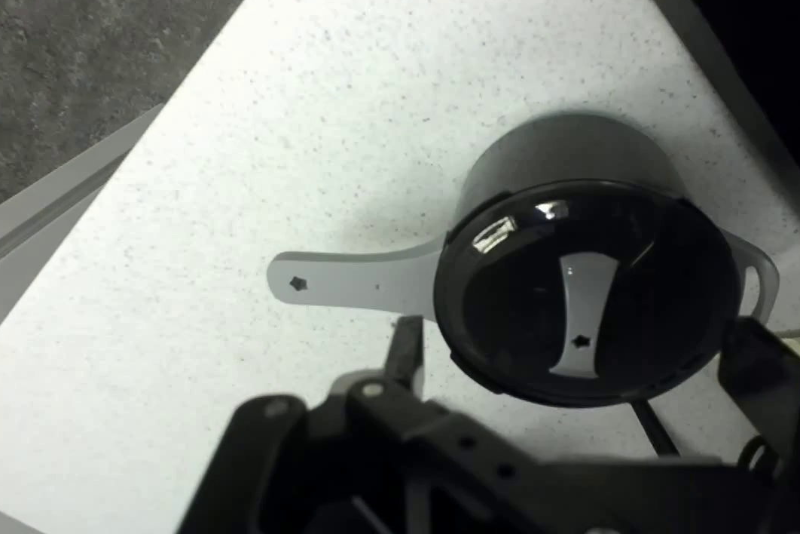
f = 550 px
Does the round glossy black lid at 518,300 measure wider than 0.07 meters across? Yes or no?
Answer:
yes
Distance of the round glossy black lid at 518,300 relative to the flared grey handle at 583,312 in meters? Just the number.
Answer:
0.023
